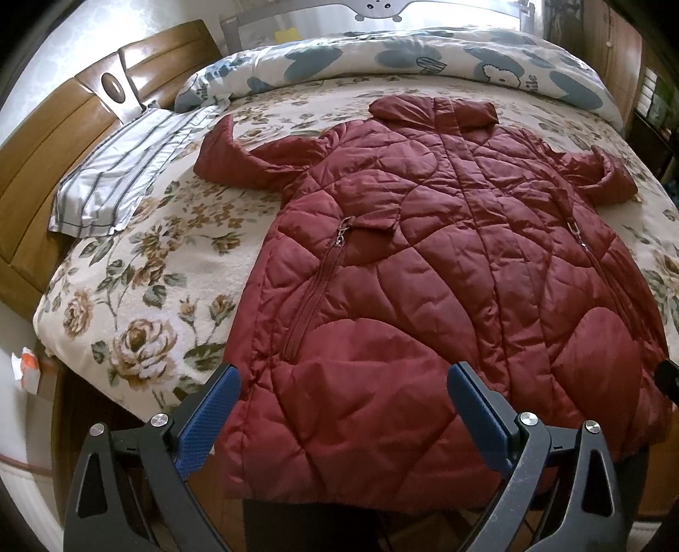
(1) I'd like to know which is nearer the camera: point column 356, row 472 or point column 157, row 193.
Solution: Point column 356, row 472.
(2) How far into the scene is point column 450, row 294, counting from the camera? No need to be exact.
Solution: 0.23 m.
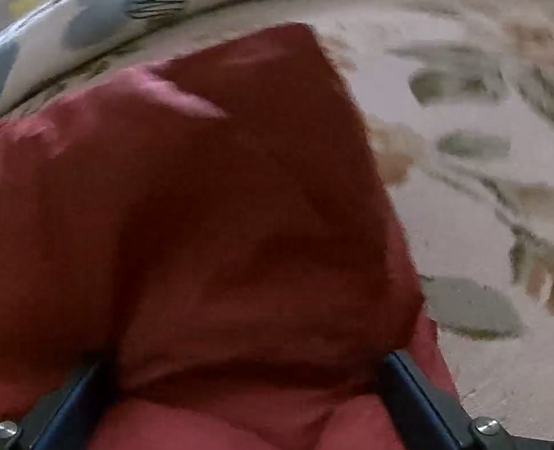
(3) I'd like to know which is nearer the camera: point column 245, row 220 or point column 80, row 1.
Solution: Point column 245, row 220.
(4) How far into the scene is point column 250, row 262, counting from the camera? No need to be exact.
Solution: 0.10 m.
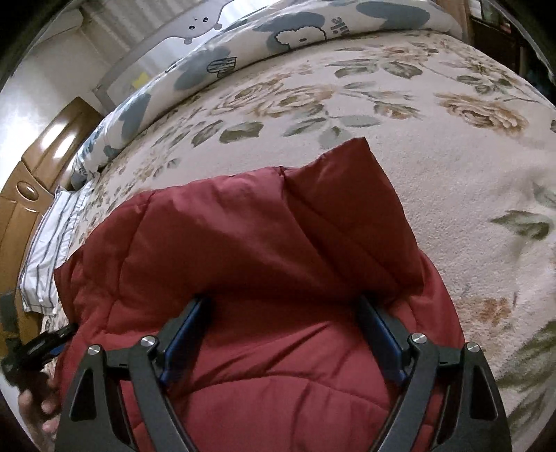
(5) I'd like to know which is nearer the camera: point column 299, row 176 or point column 394, row 363.
Solution: Point column 394, row 363.
(6) How far into the scene is point column 147, row 349, counting from the camera? No need to be exact.
Solution: 0.06 m.
